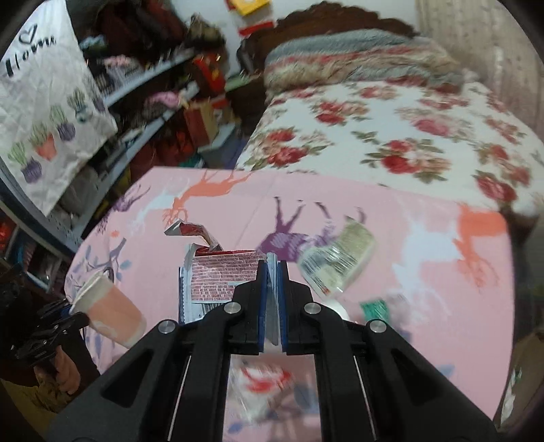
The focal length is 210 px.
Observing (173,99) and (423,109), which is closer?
(423,109)

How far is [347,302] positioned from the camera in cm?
25.3

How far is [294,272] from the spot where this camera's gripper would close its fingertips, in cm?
18.4

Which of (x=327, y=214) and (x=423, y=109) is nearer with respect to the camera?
(x=327, y=214)

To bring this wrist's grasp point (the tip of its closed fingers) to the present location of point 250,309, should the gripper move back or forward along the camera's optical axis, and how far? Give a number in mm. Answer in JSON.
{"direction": "back", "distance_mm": 49}

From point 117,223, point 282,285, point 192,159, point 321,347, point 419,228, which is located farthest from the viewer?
point 192,159

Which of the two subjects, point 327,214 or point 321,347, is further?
point 327,214

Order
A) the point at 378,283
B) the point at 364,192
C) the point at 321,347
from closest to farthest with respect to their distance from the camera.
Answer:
the point at 321,347 < the point at 378,283 < the point at 364,192

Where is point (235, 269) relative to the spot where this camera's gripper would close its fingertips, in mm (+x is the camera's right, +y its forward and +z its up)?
(-26, 5, 3)

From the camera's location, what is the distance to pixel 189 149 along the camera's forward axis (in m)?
1.616

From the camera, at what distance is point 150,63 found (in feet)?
3.583

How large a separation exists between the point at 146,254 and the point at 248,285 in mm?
415

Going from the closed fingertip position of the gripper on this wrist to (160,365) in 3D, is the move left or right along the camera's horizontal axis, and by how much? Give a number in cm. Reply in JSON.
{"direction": "left", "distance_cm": 3.6}

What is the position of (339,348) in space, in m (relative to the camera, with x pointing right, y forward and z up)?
(0.022, 0.057, -0.043)

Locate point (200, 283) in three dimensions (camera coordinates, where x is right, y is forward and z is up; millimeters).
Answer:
(-49, 133, -44)

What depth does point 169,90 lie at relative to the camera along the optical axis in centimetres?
141.8

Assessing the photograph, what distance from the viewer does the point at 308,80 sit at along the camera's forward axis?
100.7 centimetres

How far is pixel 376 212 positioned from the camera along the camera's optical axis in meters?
0.337

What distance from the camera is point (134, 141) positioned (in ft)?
3.479

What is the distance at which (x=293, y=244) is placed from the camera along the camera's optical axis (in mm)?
339

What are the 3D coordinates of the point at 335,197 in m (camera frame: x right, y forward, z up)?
(0.120, 0.386, 0.040)

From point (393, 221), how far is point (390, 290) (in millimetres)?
125

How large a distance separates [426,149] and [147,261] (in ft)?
2.656

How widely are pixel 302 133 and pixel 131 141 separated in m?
1.078

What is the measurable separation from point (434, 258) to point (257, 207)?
338 millimetres

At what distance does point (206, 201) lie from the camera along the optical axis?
47.1cm

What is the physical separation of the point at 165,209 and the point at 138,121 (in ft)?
3.779
